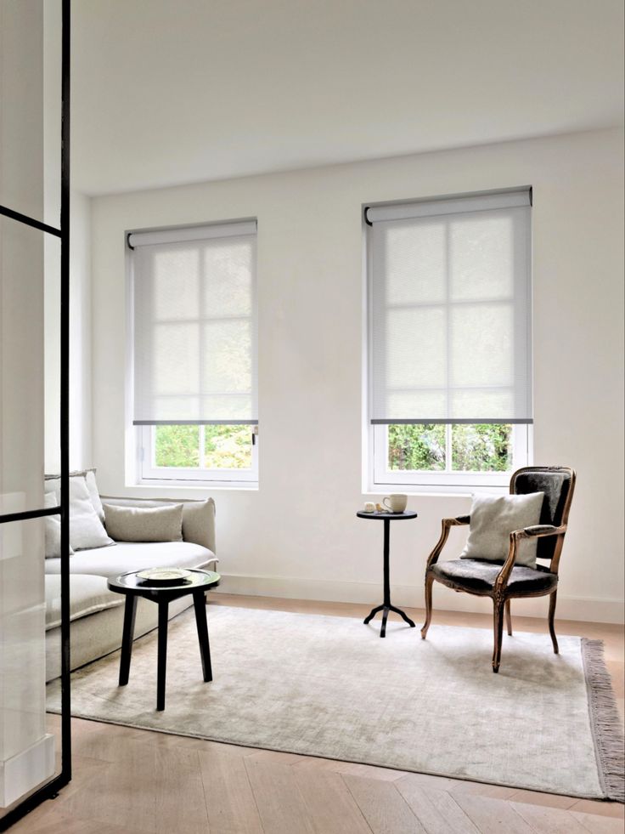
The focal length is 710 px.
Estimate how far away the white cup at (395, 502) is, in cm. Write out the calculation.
Endpoints: (382, 503), (407, 503)
Real size ≈ 15.3 cm
Size in the image = 407 − 382 = 25 px
Distance = focal length × real size ÷ size in the image = 710 × 15.3 ÷ 25 = 434.5 cm
